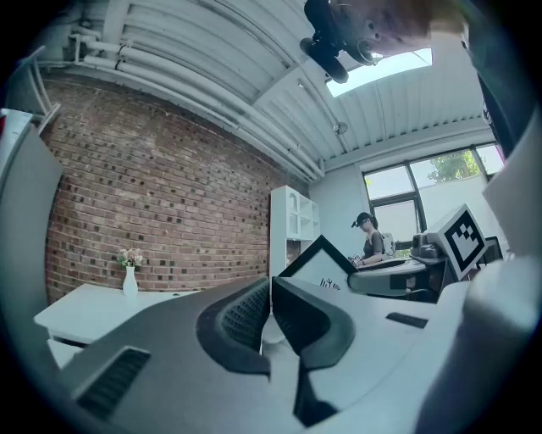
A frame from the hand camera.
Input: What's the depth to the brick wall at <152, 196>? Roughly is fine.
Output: Estimated at 3 feet.
